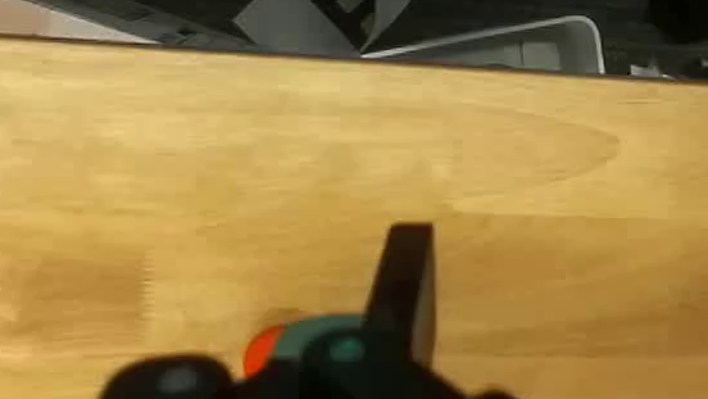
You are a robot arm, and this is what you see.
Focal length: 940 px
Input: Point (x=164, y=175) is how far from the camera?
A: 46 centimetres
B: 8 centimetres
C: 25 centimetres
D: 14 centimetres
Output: A: 46 centimetres
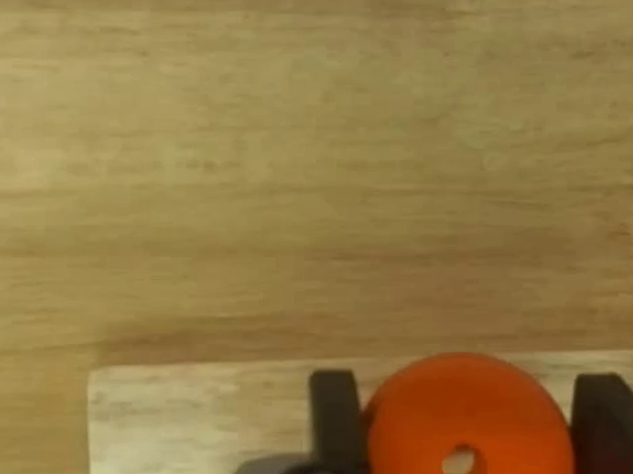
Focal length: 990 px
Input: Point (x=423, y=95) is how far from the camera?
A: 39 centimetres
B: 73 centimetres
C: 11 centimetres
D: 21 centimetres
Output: D: 21 centimetres
